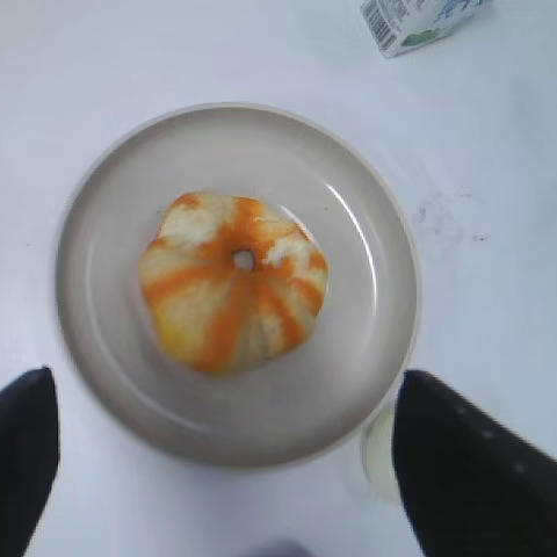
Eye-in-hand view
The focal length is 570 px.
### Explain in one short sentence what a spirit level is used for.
A spirit level is used to check whether a surface is perfectly horizontal or vertical.

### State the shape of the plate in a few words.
Round.

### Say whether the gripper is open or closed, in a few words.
It is open.

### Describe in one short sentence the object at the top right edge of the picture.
It is part of a mostly white carton or box with a barcode on it.

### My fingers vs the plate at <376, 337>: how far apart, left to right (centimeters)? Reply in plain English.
For the plate at <376, 337>: 9.3cm to the right.

